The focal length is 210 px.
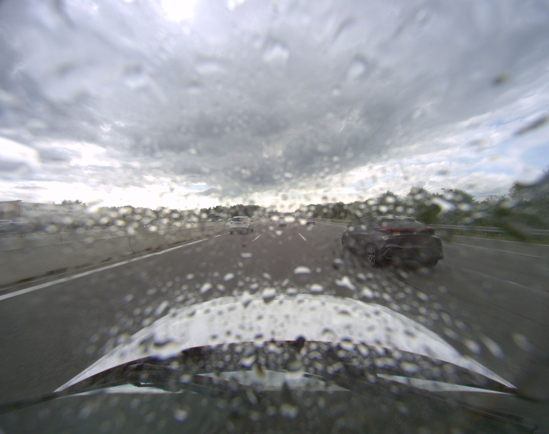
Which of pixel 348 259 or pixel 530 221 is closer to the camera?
pixel 348 259

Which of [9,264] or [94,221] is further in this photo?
[94,221]

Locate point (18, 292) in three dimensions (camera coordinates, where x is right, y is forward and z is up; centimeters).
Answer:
(-556, 440, -163)

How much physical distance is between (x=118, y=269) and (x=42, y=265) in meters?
1.76

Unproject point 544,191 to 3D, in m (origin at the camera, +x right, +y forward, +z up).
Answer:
(19.01, 14.70, 1.73)

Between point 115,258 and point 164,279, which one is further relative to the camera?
point 115,258

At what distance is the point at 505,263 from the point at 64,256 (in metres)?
13.7

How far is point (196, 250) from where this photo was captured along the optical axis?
9750 millimetres

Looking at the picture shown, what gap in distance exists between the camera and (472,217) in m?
18.6

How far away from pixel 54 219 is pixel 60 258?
2389 centimetres

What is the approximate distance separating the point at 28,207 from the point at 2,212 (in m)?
1.98

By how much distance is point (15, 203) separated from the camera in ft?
66.3

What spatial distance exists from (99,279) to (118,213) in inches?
1281

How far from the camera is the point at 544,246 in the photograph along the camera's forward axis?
933 centimetres

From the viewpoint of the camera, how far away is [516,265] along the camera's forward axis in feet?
19.9

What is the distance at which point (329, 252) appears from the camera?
8786 millimetres

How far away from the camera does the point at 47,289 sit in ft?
15.5

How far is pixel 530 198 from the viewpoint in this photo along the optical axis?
15.2 metres

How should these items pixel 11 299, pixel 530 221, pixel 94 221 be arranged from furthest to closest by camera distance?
pixel 94 221 > pixel 530 221 > pixel 11 299

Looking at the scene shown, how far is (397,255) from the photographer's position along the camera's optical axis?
4.70 metres

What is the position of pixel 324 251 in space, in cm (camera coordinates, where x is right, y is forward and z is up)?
(200, 897, -156)

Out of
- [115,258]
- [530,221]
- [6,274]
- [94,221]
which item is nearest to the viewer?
[6,274]

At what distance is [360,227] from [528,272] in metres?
4.21
